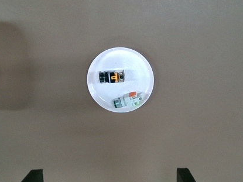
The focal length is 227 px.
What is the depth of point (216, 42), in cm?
60.7
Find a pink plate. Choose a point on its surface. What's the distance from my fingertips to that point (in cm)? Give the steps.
Where the fingertips would meet: at (110, 172), depth ≈ 16.4 cm
Pink plate: at (120, 60), depth ≈ 62.5 cm
Ahead = object depth - fingertip depth = 62.5 - 16.4 = 46.1 cm
Right of the fingertips ≈ 0.0 cm
Down from the fingertips ≈ -14.4 cm
Total distance = √(ahead² + right² + down²) = √(46.1² + 0.0² + (-14.4)²) = 48.3 cm
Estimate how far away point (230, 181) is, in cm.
72.0
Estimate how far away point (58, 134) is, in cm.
70.3
